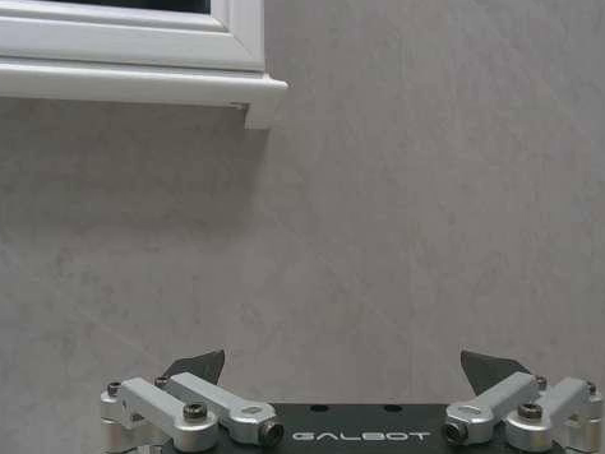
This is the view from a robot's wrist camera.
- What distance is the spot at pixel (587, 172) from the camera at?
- about 64.2 cm
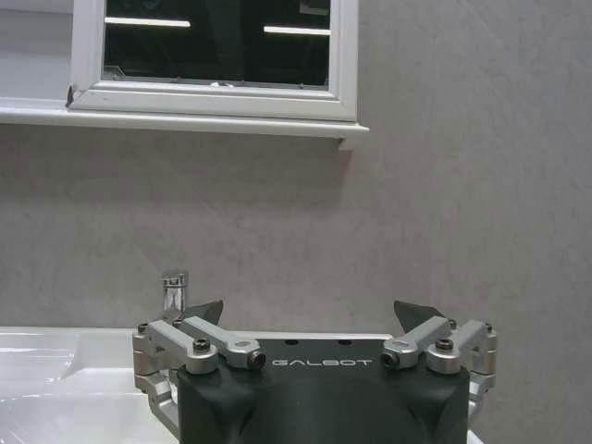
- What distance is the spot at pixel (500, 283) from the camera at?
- about 71.9 cm
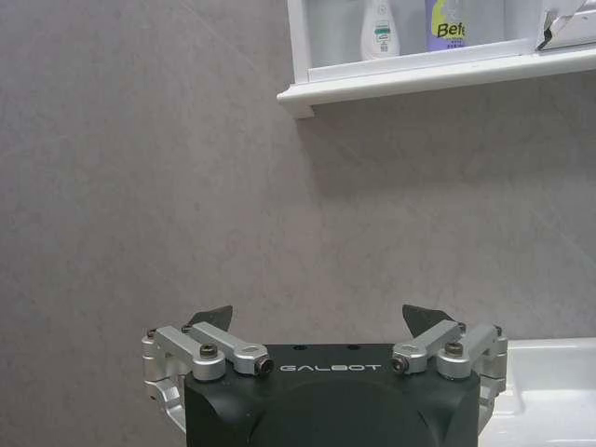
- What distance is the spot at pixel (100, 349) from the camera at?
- about 65.5 cm
